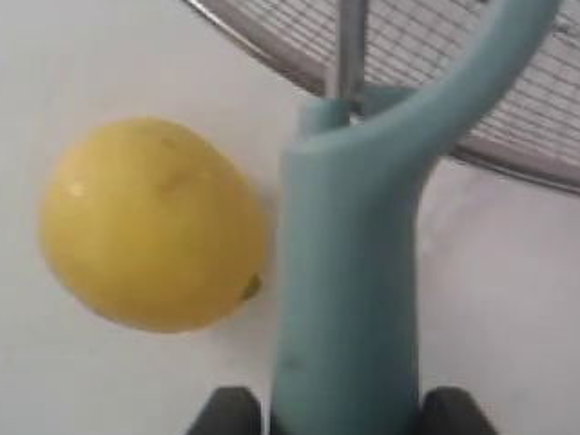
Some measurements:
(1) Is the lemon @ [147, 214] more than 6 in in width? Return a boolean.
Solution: False
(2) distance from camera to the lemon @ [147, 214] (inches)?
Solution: Approximately 9 in.
